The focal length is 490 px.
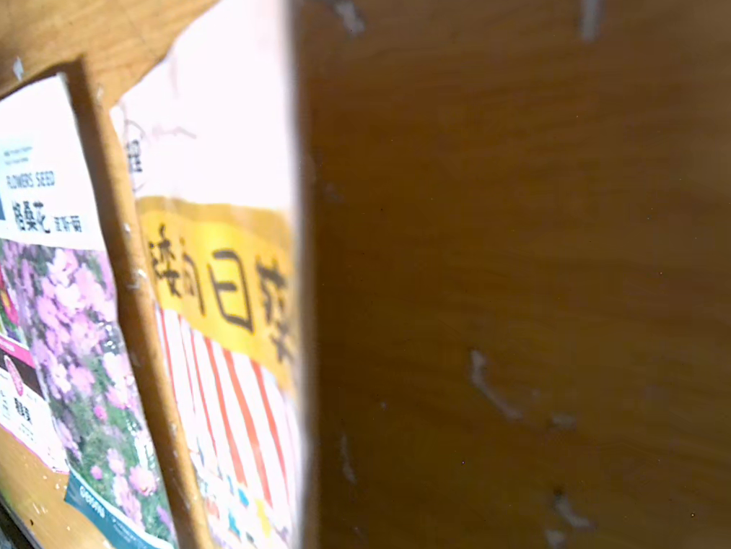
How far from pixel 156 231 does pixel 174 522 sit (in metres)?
0.102

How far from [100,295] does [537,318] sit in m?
0.123

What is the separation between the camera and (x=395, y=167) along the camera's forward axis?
0.248ft

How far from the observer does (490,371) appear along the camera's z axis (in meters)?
0.075

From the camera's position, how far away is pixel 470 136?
6.9cm

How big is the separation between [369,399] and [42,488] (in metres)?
0.315

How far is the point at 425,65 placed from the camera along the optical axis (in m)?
0.070

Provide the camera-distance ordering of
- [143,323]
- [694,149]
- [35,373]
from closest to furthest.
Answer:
[694,149] < [143,323] < [35,373]

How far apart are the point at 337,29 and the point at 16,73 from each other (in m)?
0.124

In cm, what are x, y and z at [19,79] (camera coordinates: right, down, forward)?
(-10.8, -5.7, 14.1)

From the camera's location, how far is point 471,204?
0.071 m

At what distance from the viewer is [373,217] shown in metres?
0.080

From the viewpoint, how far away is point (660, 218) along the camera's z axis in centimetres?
5.9

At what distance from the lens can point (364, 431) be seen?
0.302 ft

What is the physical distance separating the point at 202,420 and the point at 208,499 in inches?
1.11

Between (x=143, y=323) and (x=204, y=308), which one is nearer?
(x=204, y=308)

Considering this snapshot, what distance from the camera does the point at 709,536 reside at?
6.4cm

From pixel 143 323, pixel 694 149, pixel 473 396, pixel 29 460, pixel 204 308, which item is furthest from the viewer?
pixel 29 460

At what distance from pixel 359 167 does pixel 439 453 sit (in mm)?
46

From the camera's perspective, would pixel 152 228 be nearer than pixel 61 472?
Yes

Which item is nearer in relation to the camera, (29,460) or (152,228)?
(152,228)

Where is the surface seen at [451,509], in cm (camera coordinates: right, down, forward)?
(1.5, 3.9, 8.5)

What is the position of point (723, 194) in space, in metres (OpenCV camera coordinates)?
(0.035, -0.007, 0.056)
